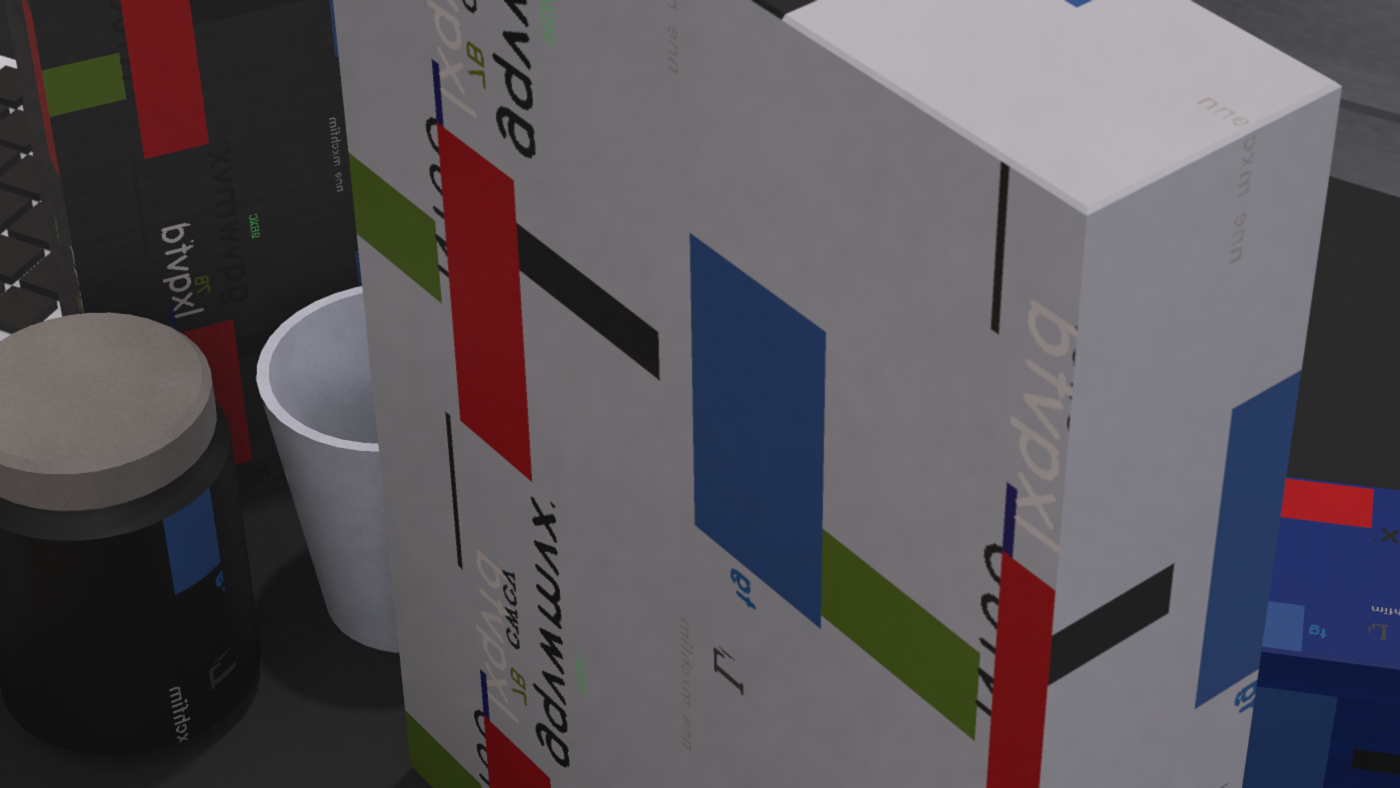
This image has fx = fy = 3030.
The camera's distance to pixel <1222, 11> comes out to 153.0 centimetres.
The camera's distance to pixel <631, 217> comes out to 55.2 centimetres.
The camera's distance to pixel <507, 377> comes out to 62.0 centimetres.
The camera's distance to pixel <913, 674> comes out to 53.7 centimetres.
The camera's distance to pixel <618, 336> comes out to 57.5 centimetres.
